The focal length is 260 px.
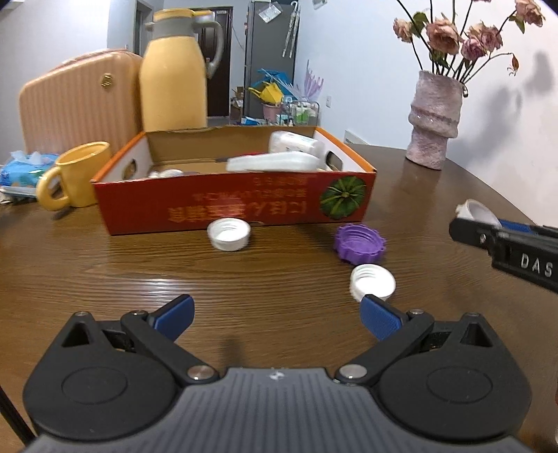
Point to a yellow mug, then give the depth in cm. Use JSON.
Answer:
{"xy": [75, 174], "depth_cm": 28.6}

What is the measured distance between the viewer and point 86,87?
33.9 cm

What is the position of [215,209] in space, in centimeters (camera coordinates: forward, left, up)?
(27.5, 6.7, 2.5)

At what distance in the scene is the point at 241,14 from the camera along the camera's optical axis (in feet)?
10.509

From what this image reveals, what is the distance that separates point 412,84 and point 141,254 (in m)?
1.109

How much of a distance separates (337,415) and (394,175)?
1.704 ft

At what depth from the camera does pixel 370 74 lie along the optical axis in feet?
3.720

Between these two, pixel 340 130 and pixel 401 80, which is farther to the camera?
pixel 340 130

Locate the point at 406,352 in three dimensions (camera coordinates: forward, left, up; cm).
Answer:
(6.9, -4.1, -3.8)

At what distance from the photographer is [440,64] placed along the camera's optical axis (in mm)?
408

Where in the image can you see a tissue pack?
[21, 171]

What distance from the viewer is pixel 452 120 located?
47.0cm

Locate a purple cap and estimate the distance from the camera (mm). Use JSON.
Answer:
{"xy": [360, 243], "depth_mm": 262}

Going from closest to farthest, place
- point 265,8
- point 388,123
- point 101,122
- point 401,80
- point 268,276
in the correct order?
point 268,276
point 101,122
point 401,80
point 388,123
point 265,8

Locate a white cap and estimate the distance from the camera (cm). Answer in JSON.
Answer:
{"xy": [228, 234], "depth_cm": 26.7}

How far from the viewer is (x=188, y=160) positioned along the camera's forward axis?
1.485 feet

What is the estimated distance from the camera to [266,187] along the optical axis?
10.68 inches

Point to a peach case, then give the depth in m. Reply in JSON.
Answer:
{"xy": [77, 101], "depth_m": 0.346}

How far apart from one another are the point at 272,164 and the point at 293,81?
2.861m

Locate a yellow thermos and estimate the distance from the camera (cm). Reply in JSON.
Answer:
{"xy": [174, 73], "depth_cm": 38.6}

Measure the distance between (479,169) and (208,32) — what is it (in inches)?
179.44

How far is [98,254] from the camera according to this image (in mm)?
242

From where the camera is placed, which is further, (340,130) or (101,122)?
(340,130)
